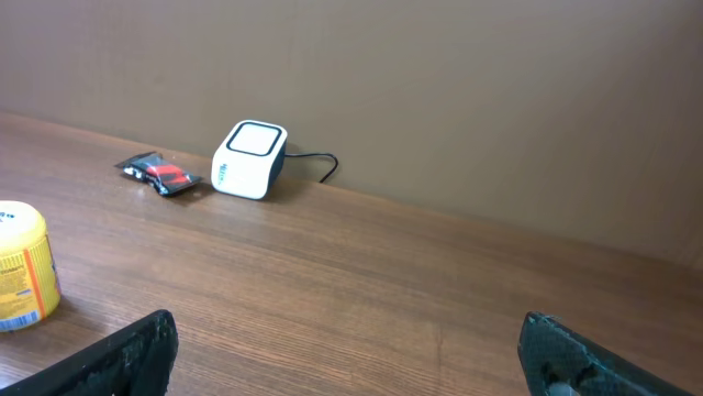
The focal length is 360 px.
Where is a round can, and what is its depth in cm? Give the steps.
Pixel: (30, 290)
Edge pixels: (30, 206), (30, 325)
Apparent size = 325 − 206 = 119 px
Actual size ≈ 9.7 cm
Depth = focal length × actual size / apparent size = 360 × 9.7 / 119 = 29.3 cm
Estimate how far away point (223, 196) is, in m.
0.542
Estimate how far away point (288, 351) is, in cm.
31.2
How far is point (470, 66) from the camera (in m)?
0.552
